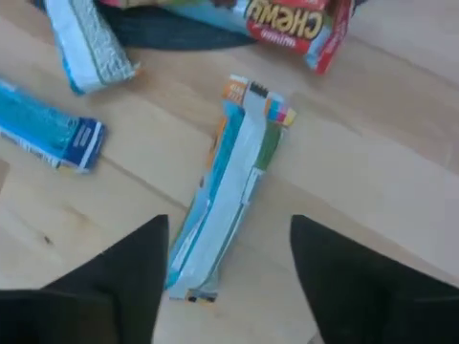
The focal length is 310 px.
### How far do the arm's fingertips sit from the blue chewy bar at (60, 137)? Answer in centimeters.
12.6

